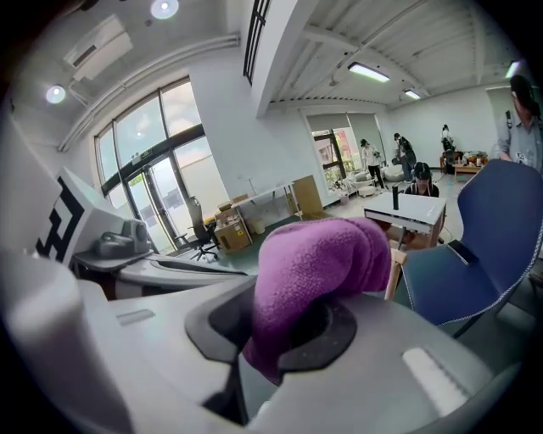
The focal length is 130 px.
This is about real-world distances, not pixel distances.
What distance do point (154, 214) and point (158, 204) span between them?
0.269 metres

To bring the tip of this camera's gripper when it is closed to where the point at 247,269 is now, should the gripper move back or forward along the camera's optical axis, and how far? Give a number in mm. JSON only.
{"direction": "forward", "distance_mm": 1474}

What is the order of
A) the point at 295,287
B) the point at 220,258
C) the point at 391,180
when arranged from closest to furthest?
the point at 295,287 → the point at 220,258 → the point at 391,180

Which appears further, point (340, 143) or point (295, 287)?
point (340, 143)

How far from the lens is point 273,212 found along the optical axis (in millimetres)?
2693

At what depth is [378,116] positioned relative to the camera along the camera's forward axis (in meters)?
3.083

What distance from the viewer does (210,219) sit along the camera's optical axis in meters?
2.521

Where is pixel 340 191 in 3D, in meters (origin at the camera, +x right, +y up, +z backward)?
(1.767, 0.661, -3.195)

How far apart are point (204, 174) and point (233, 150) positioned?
872mm

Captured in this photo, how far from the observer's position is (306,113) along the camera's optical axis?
2703 millimetres

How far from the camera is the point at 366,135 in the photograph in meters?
3.376

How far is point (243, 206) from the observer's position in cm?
250.6

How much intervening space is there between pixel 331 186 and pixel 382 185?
4.820 ft

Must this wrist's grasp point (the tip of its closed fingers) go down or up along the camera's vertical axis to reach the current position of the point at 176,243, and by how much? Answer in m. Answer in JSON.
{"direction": "down", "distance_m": 0.650}

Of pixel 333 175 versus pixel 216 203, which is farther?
pixel 333 175

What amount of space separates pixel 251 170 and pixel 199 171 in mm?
1209

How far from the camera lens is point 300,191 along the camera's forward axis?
2898 mm

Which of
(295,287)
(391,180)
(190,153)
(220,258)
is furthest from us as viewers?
(391,180)

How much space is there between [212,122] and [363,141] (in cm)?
376.5

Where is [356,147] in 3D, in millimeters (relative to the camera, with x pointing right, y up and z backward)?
(2659, 2232, -3460)

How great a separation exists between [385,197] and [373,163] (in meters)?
2.820

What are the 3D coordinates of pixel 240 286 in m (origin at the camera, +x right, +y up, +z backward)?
(-0.023, -0.047, -0.078)

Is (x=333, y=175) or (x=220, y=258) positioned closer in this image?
(x=220, y=258)

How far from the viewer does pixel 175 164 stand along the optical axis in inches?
94.71

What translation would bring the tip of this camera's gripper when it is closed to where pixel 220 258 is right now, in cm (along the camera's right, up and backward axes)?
(-91.9, -68.2, -191.8)

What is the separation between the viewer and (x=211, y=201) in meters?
2.752

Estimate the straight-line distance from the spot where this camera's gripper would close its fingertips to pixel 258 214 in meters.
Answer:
2.533
